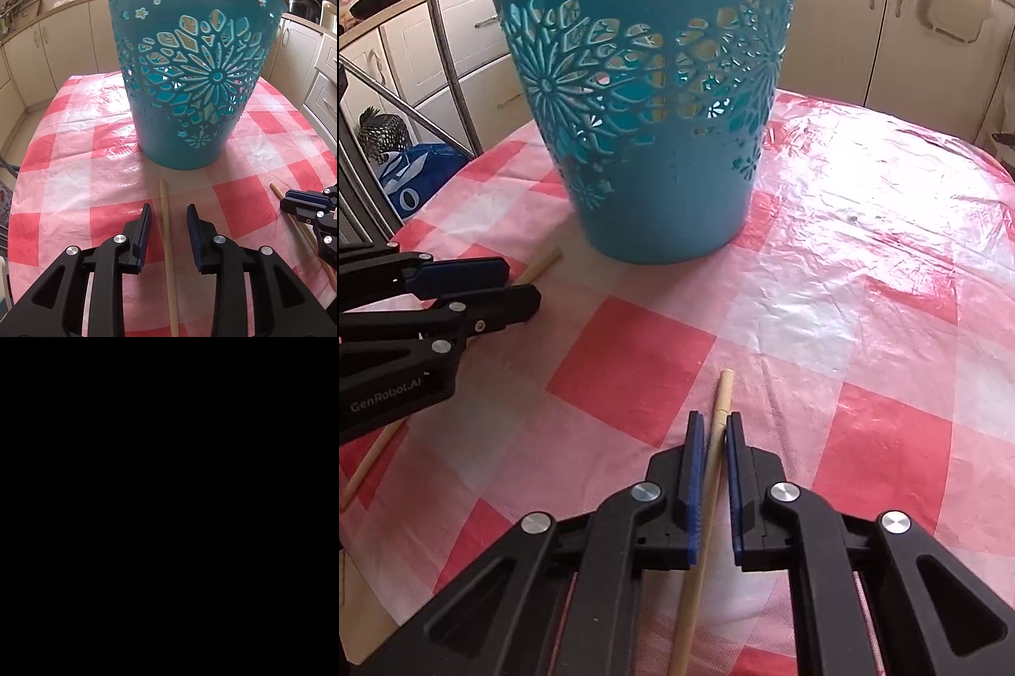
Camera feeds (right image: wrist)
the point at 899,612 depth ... 39 mm.
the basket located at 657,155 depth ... 119 mm.
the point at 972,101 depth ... 555 mm.
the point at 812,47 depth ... 732 mm.
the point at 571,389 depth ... 142 mm.
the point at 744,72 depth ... 98 mm.
